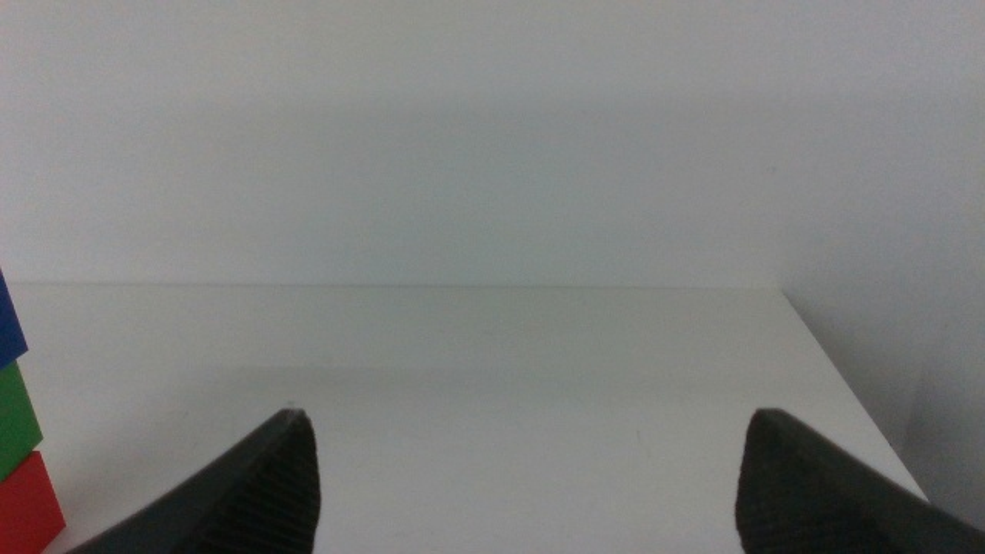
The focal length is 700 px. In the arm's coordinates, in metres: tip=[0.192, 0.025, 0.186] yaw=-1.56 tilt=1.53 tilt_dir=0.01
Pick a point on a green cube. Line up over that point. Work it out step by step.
Green cube: pixel (19, 422)
Where the gripper would land: below the image
Offset right in the image ≈ -0.248 m
Offset up in the image ≈ 0.204 m
Image right, in the arm's axes = (cos(yaw), sin(yaw)) = (cos(-1.56), sin(-1.56)) = (0.011, -1.000)
Image up, in the arm's axes = (-sin(yaw), cos(yaw)) = (1.000, 0.011)
Move = offset right · image right + offset up · image up = -0.248 · (0.011, -1.000) + 0.204 · (1.000, 0.011) = (0.201, 0.250) m
Target = tip + move = (0.192, 0.025) + (0.201, 0.250) = (0.393, 0.275) m
Length of the move = √(0.201² + 0.250²) = 0.321 m
Lined up already (within 0.02 m)? 0.321 ≥ 0.02, so no
